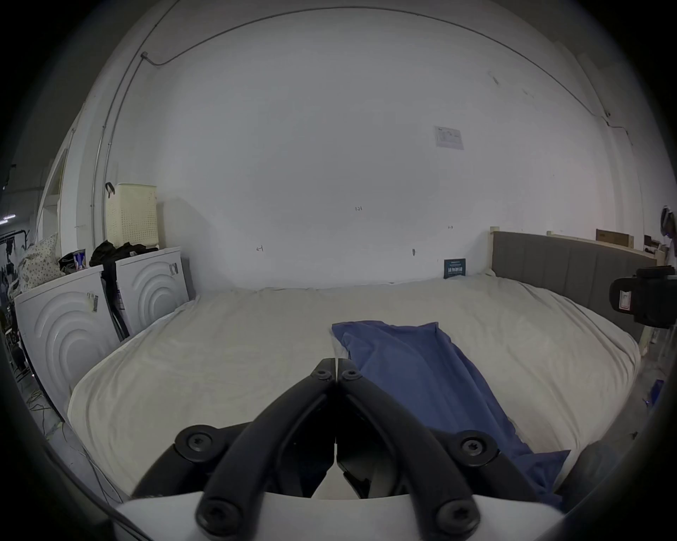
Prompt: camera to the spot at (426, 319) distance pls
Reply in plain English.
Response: The depth of the spot at (426, 319) is 675 millimeters.

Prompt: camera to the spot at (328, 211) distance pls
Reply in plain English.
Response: The depth of the spot at (328, 211) is 1171 millimeters.

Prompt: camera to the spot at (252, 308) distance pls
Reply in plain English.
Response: The depth of the spot at (252, 308) is 885 millimeters.

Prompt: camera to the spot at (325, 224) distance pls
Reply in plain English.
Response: The depth of the spot at (325, 224) is 1187 millimeters.

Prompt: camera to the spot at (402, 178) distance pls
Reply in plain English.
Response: The depth of the spot at (402, 178) is 1118 millimeters.

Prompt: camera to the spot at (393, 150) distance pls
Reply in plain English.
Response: The depth of the spot at (393, 150) is 1081 millimeters.

